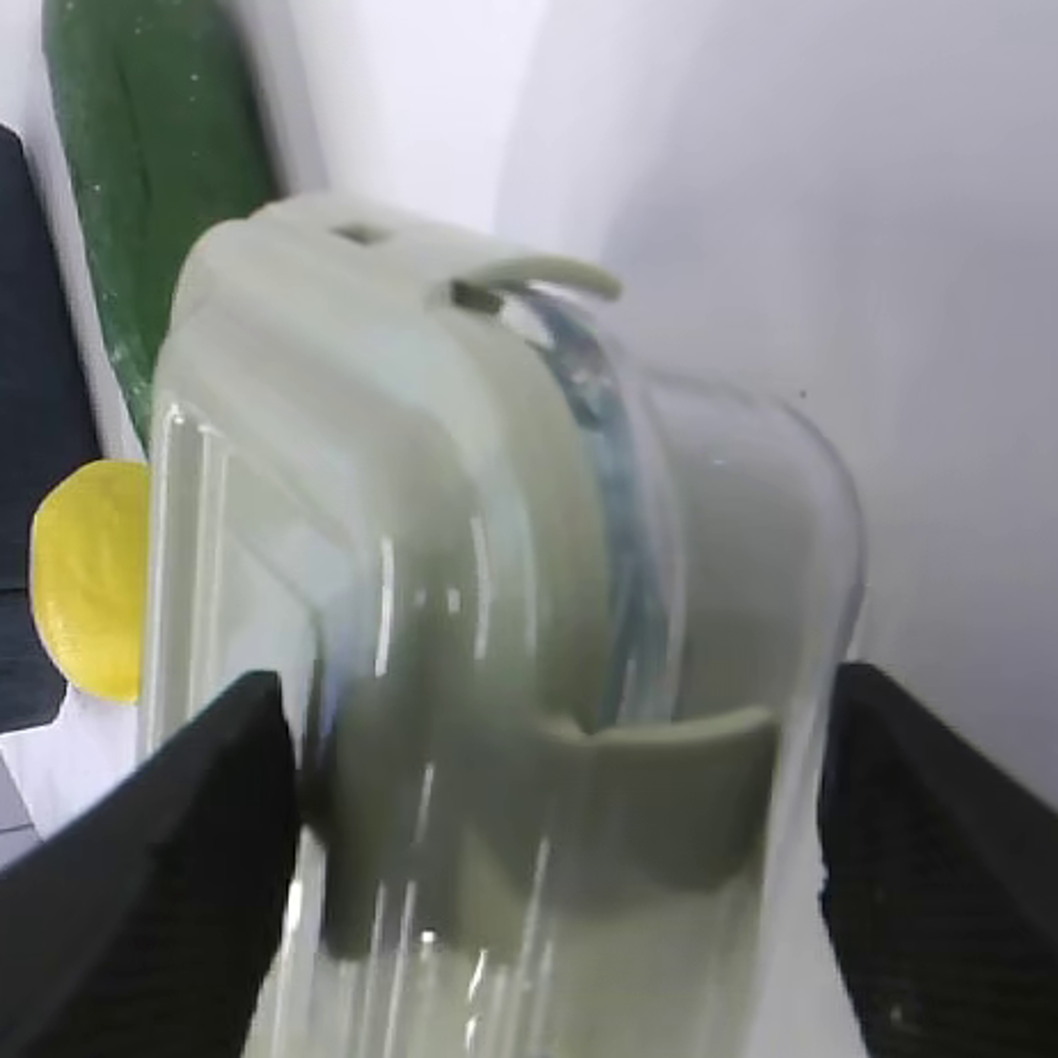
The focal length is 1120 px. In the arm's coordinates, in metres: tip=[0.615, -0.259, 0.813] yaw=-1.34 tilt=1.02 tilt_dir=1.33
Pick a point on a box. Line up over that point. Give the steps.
Box: pixel (557, 708)
Where the gripper would land: (550, 743)
Error right in the picture ≈ 0.027 m
Error up in the picture ≈ 0.011 m
Picture right, in the arm's axes = (cos(yaw), sin(yaw)) = (cos(-1.34), sin(-1.34)) = (0.229, -0.973)
Picture up, in the arm's axes = (-sin(yaw), cos(yaw)) = (0.973, 0.229)
Move = error right × picture right + error up × picture up = 0.027 × (0.229, -0.973) + 0.011 × (0.973, 0.229) = (0.017, -0.024) m
Goal = tip + move = (0.615, -0.259) + (0.017, -0.024) = (0.632, -0.283) m
Length of the move = √(0.017² + (-0.024)²) = 0.029 m
Already lined up (within 0.02 m)? 0.029 ≥ 0.02, so no
